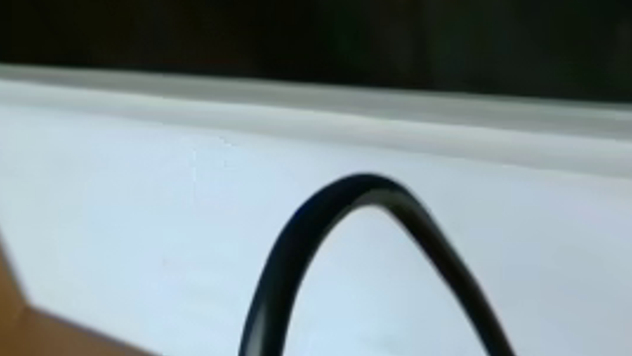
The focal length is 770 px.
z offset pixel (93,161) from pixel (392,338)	131 mm
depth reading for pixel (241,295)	802 mm
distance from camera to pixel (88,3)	868 mm
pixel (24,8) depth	934 mm
